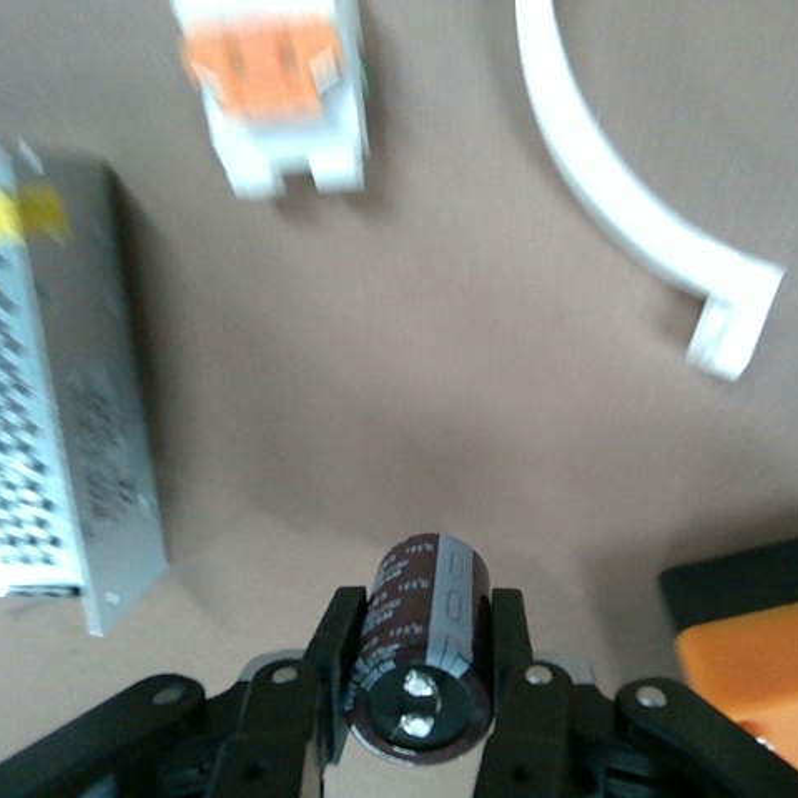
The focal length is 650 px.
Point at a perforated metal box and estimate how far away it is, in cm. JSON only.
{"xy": [42, 486], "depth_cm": 16.2}
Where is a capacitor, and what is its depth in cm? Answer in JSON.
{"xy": [419, 694], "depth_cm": 12.4}
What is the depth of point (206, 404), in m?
0.194
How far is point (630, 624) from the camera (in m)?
0.206
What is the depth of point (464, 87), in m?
0.167
